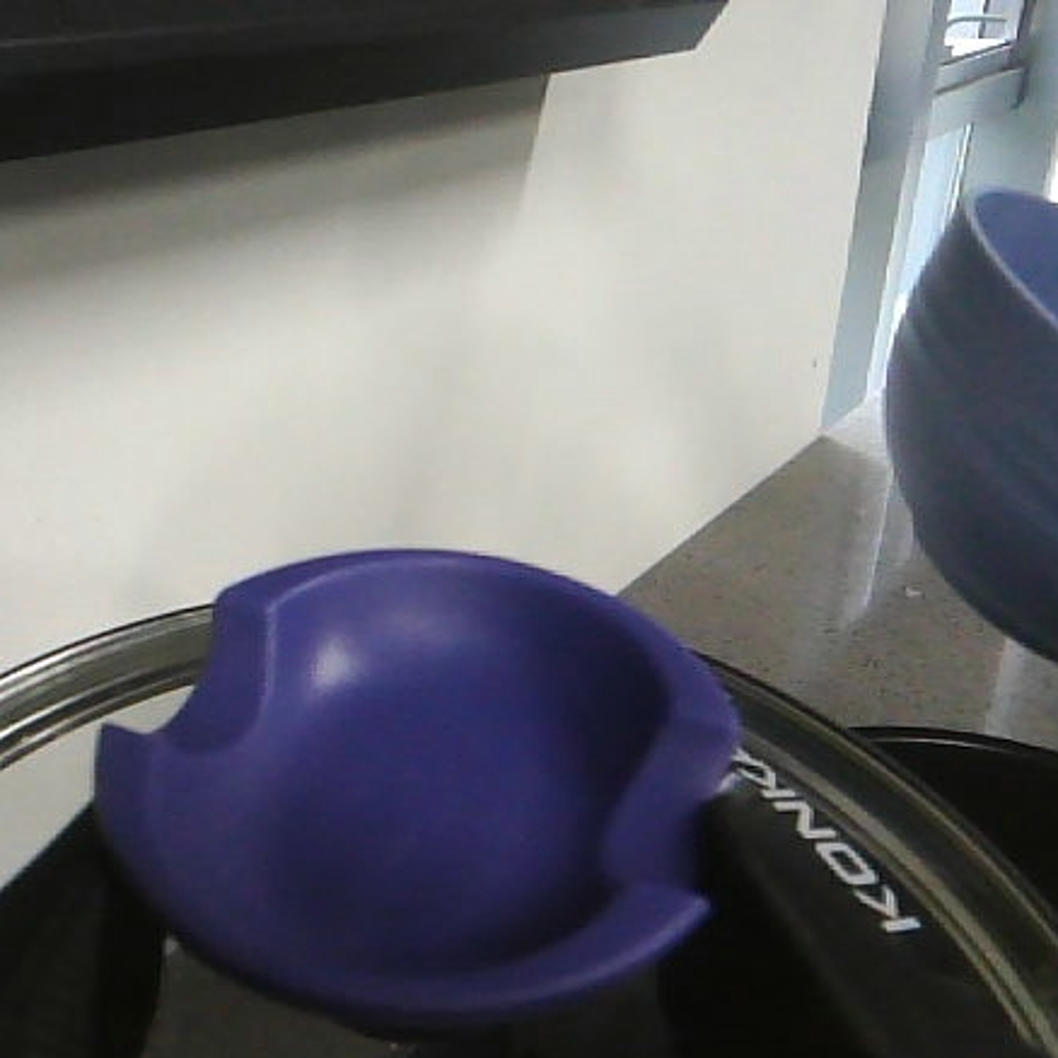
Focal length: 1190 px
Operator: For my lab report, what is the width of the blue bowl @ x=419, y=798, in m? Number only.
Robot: 0.055
